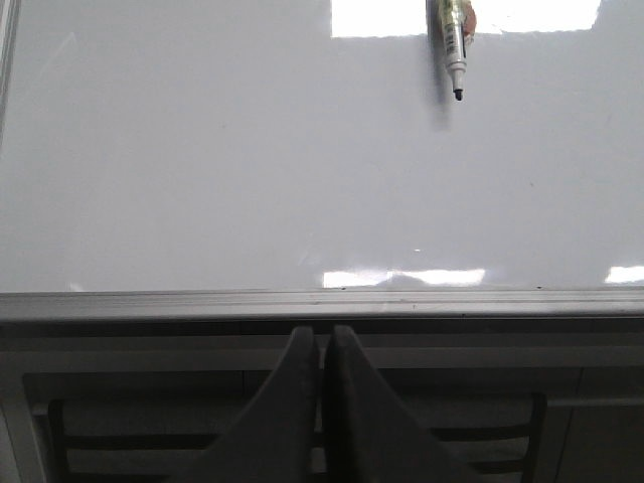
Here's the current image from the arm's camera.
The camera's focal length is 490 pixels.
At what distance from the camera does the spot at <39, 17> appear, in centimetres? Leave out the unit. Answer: 36.8
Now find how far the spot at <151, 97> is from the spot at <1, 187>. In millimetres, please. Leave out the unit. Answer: 118
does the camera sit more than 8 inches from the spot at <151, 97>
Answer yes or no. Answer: yes
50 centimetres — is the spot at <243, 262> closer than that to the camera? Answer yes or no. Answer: yes
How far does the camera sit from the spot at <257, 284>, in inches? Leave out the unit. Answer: 13.3
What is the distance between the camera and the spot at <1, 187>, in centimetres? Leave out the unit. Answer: 34.3
